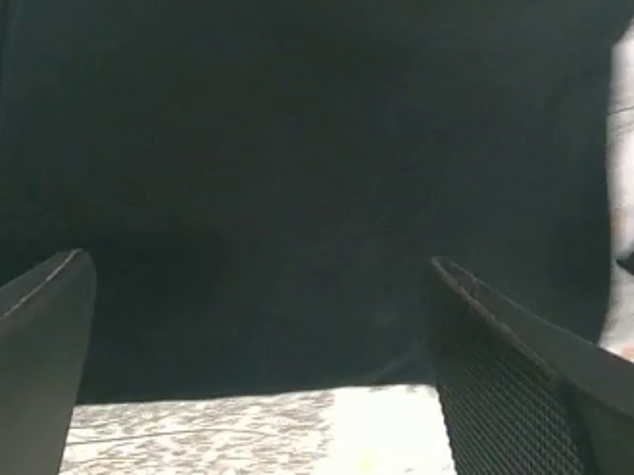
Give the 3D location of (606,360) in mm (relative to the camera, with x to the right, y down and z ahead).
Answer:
(36, 15, 98)

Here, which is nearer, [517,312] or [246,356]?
[517,312]

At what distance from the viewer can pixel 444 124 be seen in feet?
0.93

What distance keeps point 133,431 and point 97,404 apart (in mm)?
17

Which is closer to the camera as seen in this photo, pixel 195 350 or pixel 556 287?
pixel 195 350

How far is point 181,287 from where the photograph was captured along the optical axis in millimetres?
226

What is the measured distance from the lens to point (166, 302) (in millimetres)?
224

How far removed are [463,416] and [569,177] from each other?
241 mm

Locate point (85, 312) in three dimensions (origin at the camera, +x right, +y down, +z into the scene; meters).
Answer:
(-0.046, 0.015, 0.147)

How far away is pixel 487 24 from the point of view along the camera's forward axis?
0.28m

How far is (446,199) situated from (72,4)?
160 mm

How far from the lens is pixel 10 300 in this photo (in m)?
0.11

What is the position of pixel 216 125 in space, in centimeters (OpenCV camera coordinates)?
(-3.0, -3.3, 22.3)

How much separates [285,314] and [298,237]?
26 millimetres

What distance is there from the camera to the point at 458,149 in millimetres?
290

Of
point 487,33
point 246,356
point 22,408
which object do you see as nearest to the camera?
point 22,408

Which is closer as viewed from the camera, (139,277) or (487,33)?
(139,277)

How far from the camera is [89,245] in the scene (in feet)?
0.67

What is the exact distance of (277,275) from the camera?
0.814ft

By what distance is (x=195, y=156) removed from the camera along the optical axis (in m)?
0.22

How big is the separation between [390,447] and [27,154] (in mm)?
188

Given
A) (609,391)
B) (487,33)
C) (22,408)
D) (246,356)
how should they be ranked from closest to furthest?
1. (609,391)
2. (22,408)
3. (246,356)
4. (487,33)

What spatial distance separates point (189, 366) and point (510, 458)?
0.15 meters
